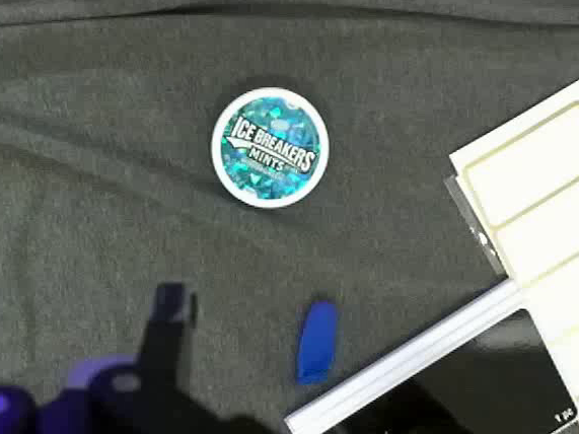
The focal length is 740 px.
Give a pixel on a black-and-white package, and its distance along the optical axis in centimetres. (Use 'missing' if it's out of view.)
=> (456, 392), 52.8 cm
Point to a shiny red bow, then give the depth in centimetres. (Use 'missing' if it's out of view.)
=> missing
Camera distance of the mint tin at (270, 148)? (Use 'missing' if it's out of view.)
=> 47.8 cm
